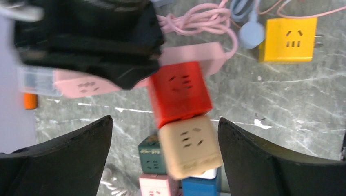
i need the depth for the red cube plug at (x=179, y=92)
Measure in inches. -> around 7.2 in
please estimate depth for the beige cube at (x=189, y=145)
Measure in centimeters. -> around 17.2 cm
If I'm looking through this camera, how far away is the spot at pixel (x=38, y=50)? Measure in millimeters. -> around 101 mm
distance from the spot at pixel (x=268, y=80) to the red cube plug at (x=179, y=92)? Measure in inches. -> around 8.0 in
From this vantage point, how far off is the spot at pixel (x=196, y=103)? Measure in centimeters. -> around 18.2 cm
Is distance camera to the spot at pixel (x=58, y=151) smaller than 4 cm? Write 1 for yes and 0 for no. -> 0
